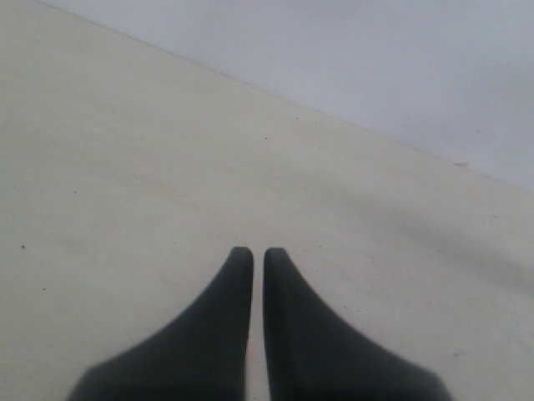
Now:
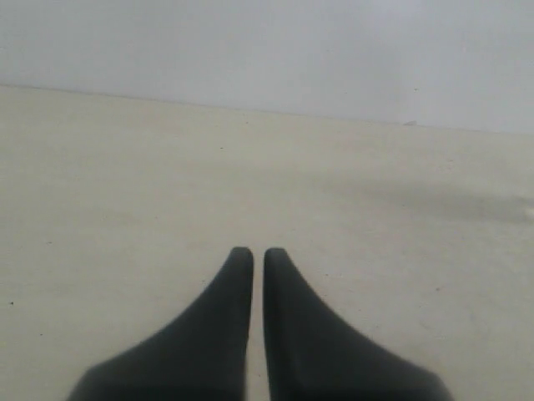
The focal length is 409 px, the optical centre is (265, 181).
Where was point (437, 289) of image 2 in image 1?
[453, 358]
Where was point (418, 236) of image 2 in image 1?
[445, 293]
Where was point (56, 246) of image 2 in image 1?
[80, 199]
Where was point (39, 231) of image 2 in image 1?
[67, 179]
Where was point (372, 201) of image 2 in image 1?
[405, 242]
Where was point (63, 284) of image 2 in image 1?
[78, 243]
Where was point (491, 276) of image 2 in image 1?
[511, 360]
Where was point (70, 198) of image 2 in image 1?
[105, 152]
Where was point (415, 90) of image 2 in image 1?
[477, 136]
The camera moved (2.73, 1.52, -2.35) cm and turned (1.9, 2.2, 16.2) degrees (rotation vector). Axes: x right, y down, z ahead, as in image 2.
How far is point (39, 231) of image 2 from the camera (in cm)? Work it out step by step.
Match in image 1: (67, 179)
Lens distortion: small
With the camera's turn undone = (67, 179) rotated by (-1.9, -2.2, -16.2) degrees = (56, 251)
Disparity in y = 251 - 231 = 20 px
Pixels from centre = 251 - 181 = 70 px
Depth = (focal length * move down - pixels from centre * move ahead) / disparity = (409 * 1.52 - 70 * (-2.35)) / 20 = (621.68 - (-164.5)) / 20 = 786.18 / 20 = 39.3 cm
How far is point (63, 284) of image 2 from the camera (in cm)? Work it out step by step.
Match in image 1: (78, 243)
Lens distortion: small
With the camera's turn undone = (78, 243) rotated by (-1.9, -2.2, -16.2) degrees = (85, 311)
Disparity in y = 311 - 284 = 27 px
Pixels from centre = 311 - 181 = 130 px
Depth = (focal length * move down - pixels from centre * move ahead) / disparity = (409 * 1.52 - 130 * (-2.35)) / 27 = (621.68 - (-305.5)) / 27 = 927.18 / 27 = 34.3 cm
